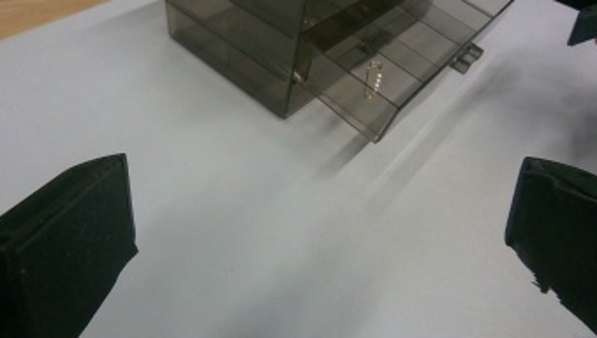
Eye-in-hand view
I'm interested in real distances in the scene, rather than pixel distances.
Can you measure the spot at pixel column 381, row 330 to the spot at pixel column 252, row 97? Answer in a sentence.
The direct distance between the spot at pixel column 381, row 330 and the spot at pixel column 252, row 97 works out to 18 cm.
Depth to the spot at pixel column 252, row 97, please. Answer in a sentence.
The spot at pixel column 252, row 97 lies at roughly 30 cm from the camera.
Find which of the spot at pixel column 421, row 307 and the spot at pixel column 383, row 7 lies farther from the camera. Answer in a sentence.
Between the spot at pixel column 421, row 307 and the spot at pixel column 383, row 7, the greater distance from the camera belongs to the spot at pixel column 383, row 7.
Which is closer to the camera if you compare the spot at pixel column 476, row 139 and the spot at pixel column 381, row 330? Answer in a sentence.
Of the two, the spot at pixel column 476, row 139 and the spot at pixel column 381, row 330, the one nearest the camera is the spot at pixel column 381, row 330.
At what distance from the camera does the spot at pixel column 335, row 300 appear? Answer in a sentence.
Looking through the camera, the spot at pixel column 335, row 300 is about 21 cm away.
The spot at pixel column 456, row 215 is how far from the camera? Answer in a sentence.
The spot at pixel column 456, row 215 sits 26 cm from the camera.
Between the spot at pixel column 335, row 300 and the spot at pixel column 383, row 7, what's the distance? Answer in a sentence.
The distance from the spot at pixel column 335, row 300 to the spot at pixel column 383, row 7 is 22 cm.
